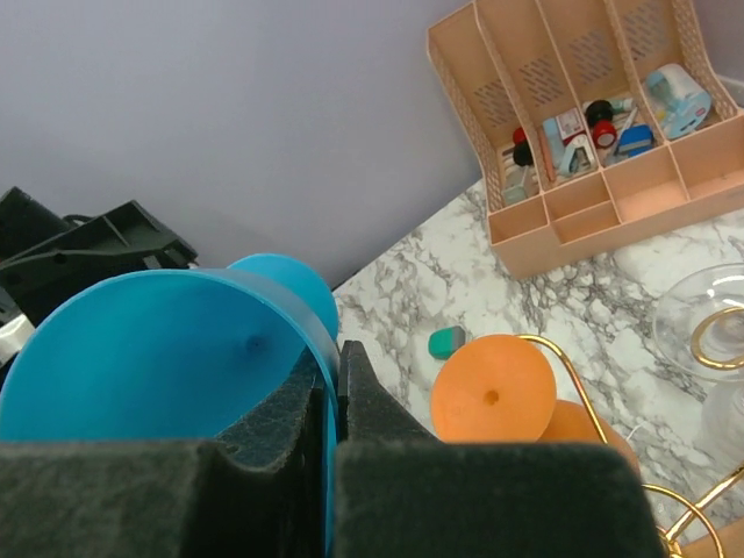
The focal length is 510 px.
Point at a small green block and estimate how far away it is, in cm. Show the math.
Position in the image: (444, 340)
Edges: (431, 354), (460, 327)
Span in the image = √((460 - 431)² + (354 - 327)²) = 40 px
Actual span ≈ 5.8 cm
Depth = focal length × actual span / span in the image = 510 × 5.8 / 40 = 74.0 cm
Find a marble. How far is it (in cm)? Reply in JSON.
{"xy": [437, 284], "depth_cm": 85.0}
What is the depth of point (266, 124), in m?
0.827
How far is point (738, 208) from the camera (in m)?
0.618
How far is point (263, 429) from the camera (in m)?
0.081
